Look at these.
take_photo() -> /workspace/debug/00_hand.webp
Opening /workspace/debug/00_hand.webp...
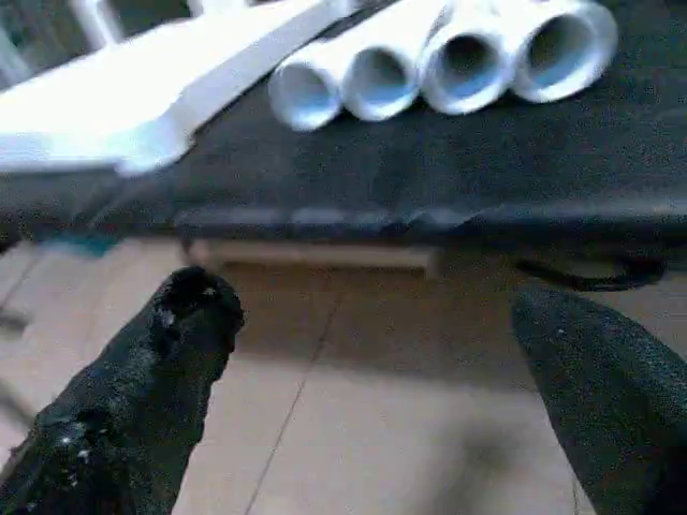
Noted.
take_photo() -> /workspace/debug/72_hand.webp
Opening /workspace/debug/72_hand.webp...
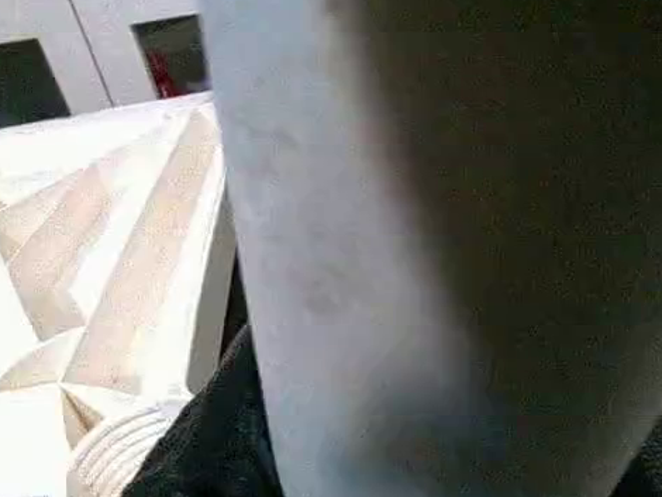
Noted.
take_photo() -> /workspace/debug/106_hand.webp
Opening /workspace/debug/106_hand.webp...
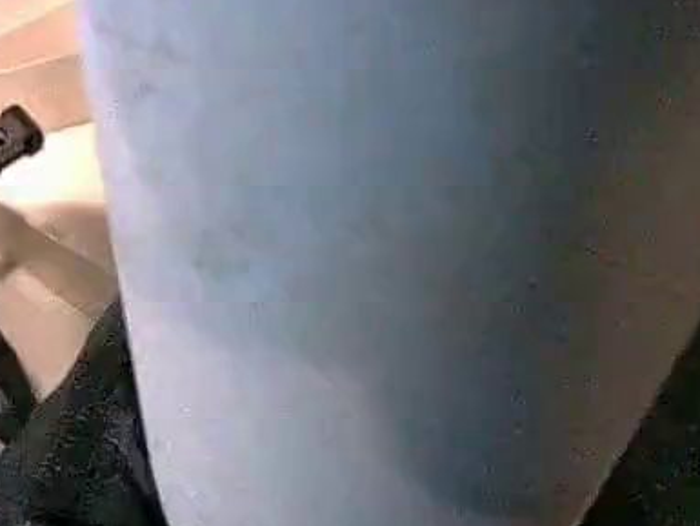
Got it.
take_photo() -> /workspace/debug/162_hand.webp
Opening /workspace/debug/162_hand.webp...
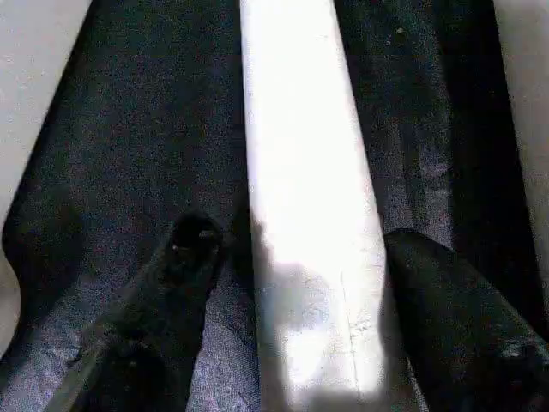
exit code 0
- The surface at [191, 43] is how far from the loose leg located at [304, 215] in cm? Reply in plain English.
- About 11.6 cm apart.
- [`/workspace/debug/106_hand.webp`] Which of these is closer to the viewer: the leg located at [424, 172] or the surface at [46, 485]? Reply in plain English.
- Pretty sure it's the leg located at [424, 172].
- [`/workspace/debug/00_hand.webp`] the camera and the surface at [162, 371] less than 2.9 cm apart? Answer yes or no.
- no
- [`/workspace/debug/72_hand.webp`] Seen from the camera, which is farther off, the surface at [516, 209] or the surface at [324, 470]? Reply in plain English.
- That would be the surface at [324, 470].
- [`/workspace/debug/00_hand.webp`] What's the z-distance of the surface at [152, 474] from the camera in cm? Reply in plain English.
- The surface at [152, 474] sits about 6.6 cm away.
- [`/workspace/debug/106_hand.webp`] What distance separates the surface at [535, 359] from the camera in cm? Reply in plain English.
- I'd estimate 5.4 cm.
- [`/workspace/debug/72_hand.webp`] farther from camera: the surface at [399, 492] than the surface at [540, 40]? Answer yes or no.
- yes
